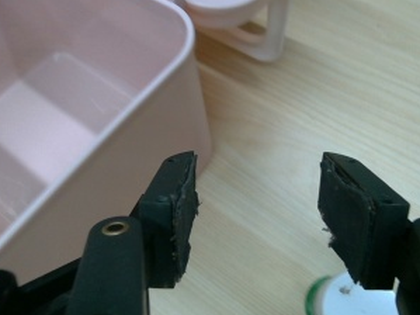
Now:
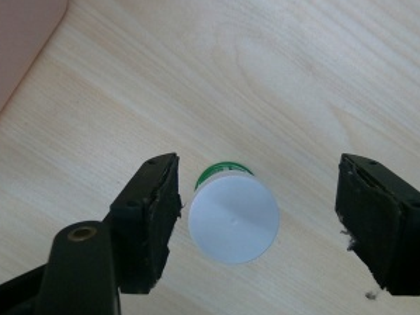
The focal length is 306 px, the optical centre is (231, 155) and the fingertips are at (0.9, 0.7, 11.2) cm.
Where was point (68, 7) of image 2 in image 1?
[209, 160]
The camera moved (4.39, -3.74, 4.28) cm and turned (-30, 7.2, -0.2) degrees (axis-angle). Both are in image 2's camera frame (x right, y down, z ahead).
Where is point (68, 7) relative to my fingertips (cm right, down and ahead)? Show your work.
Match in image 1: (209, 160)
Lens distortion: small
Without the rotation = (209, 160) rotated by (30, -7.2, 0.2) degrees = (163, -17)
Shift in x = 163 - 68 = 95 px
Pixels from centre = 163 - 231 = -68 px
Depth = (focal length * move right - pixels from centre * move ahead) / shift = (306 * 4.39 - (-68) * 4.28) / 95 = (1343.34 - (-291.04)) / 95 = 1634.38 / 95 = 17.2 cm
Right of the camera ≈ -9.3 cm
Down from the camera ≈ -8.4 cm
From the fingertips = (right, down, depth) - fingertips = (-9.3, -8.4, 17.2) - (0.9, 0.7, 11.2) = (-10.2, -9.1, 6.0) cm
Between the fingers? no
